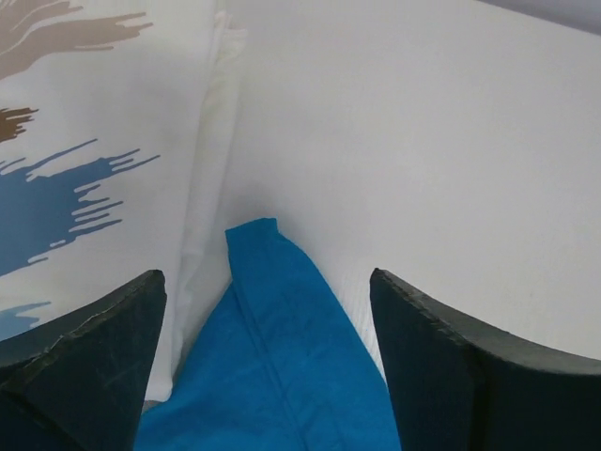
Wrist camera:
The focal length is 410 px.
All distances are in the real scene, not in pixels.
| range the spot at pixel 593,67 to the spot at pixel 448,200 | 5 inches |
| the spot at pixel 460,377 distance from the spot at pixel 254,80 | 8 inches |
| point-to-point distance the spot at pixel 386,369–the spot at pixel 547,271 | 7 inches |
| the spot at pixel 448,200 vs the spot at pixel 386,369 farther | the spot at pixel 448,200 |
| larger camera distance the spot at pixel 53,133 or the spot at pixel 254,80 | the spot at pixel 254,80 |
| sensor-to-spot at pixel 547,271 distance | 10 inches |
